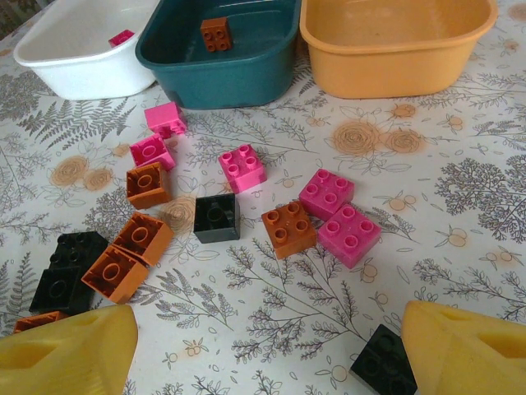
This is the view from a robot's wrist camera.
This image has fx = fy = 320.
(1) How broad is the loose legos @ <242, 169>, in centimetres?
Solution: 3.1cm
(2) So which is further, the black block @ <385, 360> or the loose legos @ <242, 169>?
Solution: the loose legos
